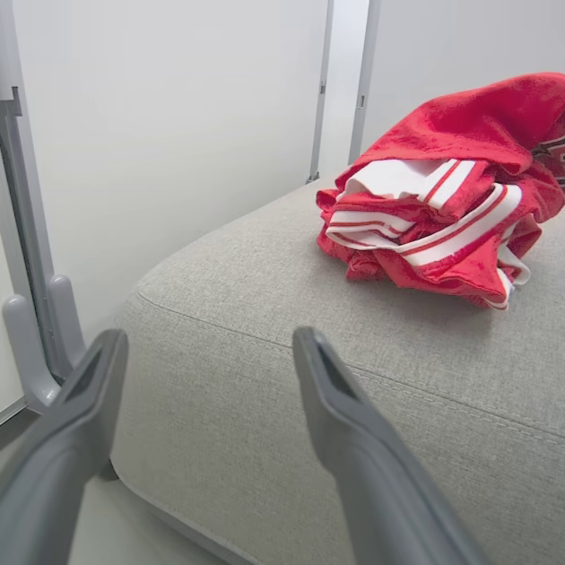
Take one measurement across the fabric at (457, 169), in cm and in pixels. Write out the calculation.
True size ≈ 14.1 cm
Opposite edges: (409, 115), (528, 250)
Size in the image = sqrt((528 - 409)^2 + (250 - 115)^2) = 180 px
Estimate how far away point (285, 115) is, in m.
1.16
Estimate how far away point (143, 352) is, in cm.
39.1
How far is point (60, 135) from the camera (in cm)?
60.3
